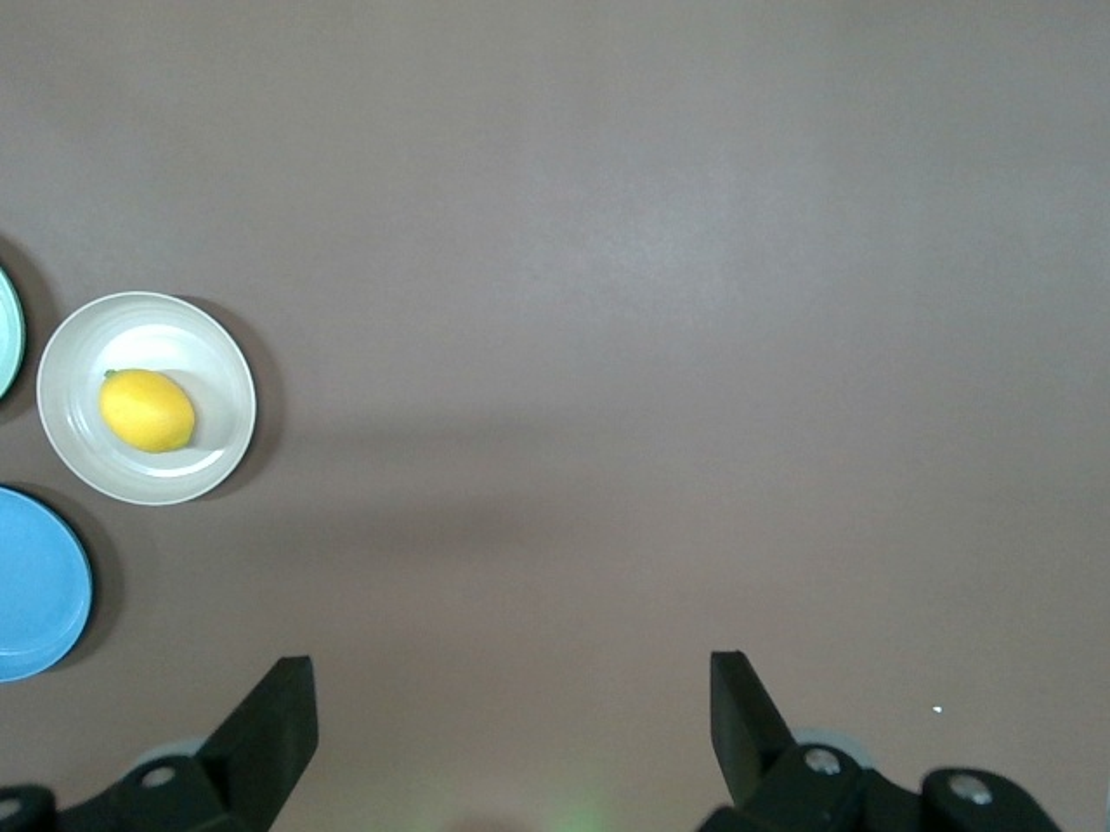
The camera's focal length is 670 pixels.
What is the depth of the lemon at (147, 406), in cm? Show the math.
Actual span ≈ 7.3 cm
Edge pixels: (147, 370), (147, 451)
Span in the image = 451 - 370 = 81 px
Depth = focal length * actual span / span in the image = 670 * 7.3 / 81 = 60.4 cm
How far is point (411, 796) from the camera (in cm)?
70.3
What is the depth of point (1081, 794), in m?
0.715
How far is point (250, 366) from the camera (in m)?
0.639
